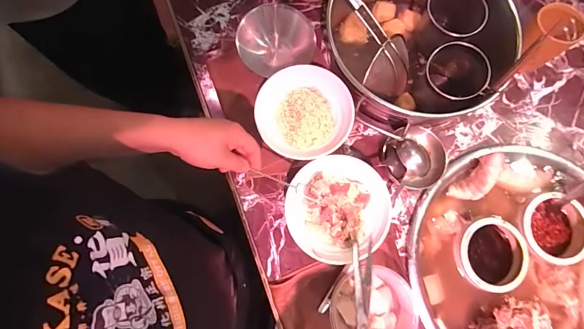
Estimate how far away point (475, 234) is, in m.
0.582
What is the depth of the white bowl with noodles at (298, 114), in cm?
61.5
